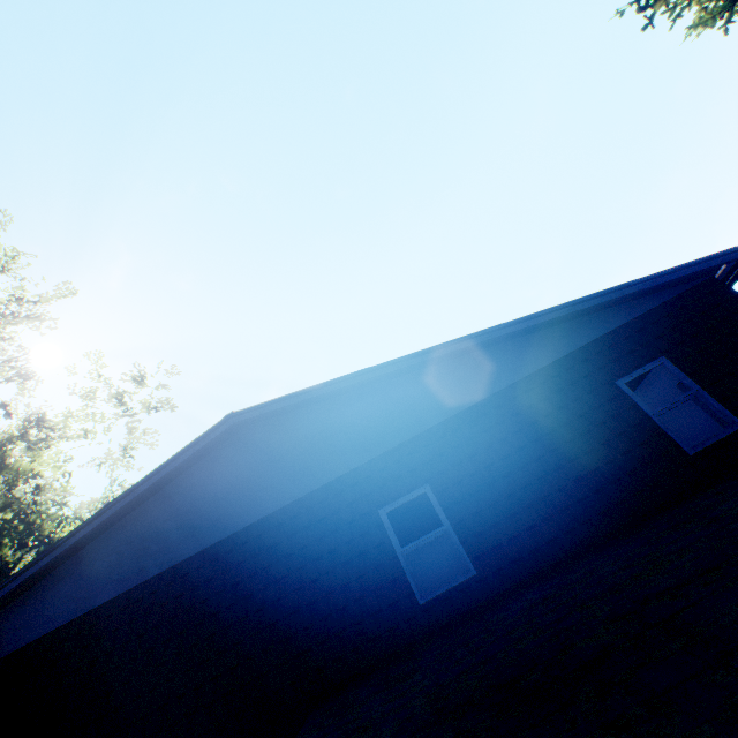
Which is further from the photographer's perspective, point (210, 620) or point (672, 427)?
point (672, 427)

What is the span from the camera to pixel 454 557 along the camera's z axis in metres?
14.8

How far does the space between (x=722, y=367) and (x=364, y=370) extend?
254 inches

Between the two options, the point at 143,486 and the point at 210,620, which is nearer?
the point at 210,620

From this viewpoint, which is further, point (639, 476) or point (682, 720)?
point (639, 476)

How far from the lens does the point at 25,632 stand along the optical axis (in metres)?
7.19

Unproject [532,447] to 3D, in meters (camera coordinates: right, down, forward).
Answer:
(2.94, 1.42, 6.66)

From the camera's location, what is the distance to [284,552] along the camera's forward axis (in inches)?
267

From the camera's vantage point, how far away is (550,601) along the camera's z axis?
15.5 feet

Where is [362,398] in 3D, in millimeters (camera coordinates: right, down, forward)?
(-138, 637, 8000)

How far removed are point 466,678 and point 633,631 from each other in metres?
1.78

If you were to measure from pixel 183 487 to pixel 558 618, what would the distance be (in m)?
7.22

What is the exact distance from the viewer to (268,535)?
7004mm

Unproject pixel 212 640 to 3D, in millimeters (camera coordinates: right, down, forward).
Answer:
(-2680, 4657, 6328)

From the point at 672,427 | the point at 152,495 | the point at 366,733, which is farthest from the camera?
the point at 672,427

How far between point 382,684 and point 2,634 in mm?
7804

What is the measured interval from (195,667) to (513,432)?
681 cm

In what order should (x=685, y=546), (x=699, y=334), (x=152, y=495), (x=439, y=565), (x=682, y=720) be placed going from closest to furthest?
(x=682, y=720)
(x=685, y=546)
(x=699, y=334)
(x=152, y=495)
(x=439, y=565)

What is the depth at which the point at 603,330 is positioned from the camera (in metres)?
7.46

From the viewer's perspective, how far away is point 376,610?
5977mm

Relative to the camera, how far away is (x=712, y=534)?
4172 millimetres

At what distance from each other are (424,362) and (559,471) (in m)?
3.10

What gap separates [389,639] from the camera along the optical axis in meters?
5.74
